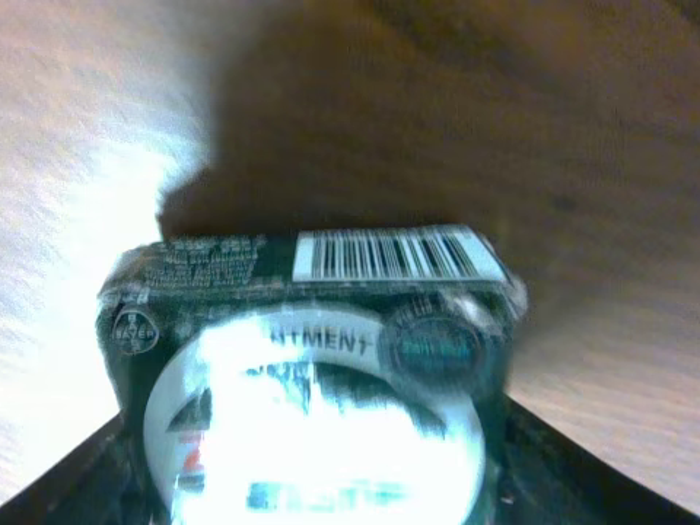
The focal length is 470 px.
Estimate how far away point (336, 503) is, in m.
0.076
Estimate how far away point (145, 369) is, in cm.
7.2
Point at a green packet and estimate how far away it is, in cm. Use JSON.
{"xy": [308, 349], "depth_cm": 7.0}
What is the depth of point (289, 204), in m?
0.089
